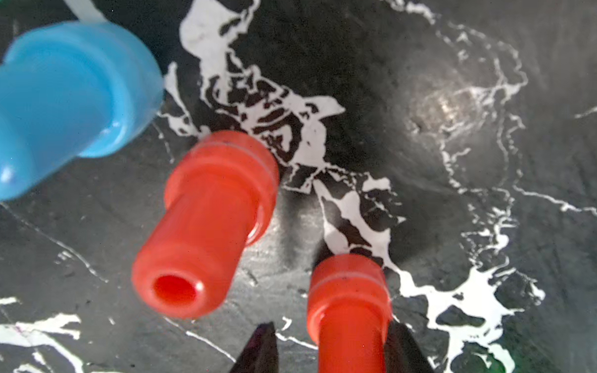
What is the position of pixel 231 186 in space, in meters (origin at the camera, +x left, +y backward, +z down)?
(0.014, -0.075, 0.000)

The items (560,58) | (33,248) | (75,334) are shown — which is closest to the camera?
(560,58)

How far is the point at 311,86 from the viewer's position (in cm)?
8.0

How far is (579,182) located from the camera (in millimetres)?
86

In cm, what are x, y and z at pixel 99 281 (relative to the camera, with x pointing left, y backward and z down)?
(6.6, -12.4, 2.9)

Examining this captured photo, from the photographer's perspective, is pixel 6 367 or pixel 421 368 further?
pixel 6 367

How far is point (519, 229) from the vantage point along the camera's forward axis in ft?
0.315

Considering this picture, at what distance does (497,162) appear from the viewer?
85 mm

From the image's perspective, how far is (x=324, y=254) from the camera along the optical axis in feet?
0.354

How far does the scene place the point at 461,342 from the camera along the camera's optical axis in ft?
0.408

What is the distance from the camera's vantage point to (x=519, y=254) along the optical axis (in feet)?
0.331

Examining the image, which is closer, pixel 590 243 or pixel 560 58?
pixel 560 58

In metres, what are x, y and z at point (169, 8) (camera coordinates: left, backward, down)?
(0.028, -0.074, -0.037)

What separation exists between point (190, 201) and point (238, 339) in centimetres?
8.2

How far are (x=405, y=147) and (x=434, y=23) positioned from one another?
0.098ft

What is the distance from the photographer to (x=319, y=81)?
79mm

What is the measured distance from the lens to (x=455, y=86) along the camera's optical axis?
0.250ft

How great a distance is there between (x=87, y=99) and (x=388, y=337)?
8.8cm

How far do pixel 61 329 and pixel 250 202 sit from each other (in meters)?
0.109

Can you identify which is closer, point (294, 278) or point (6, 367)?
point (294, 278)

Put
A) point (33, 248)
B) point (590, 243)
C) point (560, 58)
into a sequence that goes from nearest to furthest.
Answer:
1. point (560, 58)
2. point (590, 243)
3. point (33, 248)

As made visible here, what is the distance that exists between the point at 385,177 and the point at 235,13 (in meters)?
0.054

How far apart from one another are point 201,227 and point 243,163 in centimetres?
1.8
